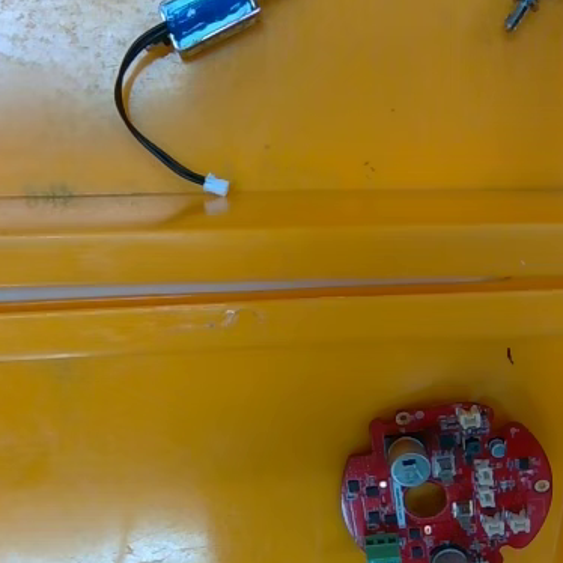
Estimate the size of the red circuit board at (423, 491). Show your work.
Actual span ≈ 9.1 cm
Edges: (342, 491), (551, 491)
Span in pixels = 551 - 342 = 209 px
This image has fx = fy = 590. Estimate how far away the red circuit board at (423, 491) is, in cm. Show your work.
Distance = focal length * actual span / span in pixels = 590 * 9.1 / 209 = 25.7 cm
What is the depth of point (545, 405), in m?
0.260
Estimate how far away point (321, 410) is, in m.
0.255
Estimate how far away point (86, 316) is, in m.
0.170
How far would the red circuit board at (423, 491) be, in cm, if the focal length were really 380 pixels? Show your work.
Distance = focal length * actual span / span in pixels = 380 * 9.1 / 209 = 16.5 cm
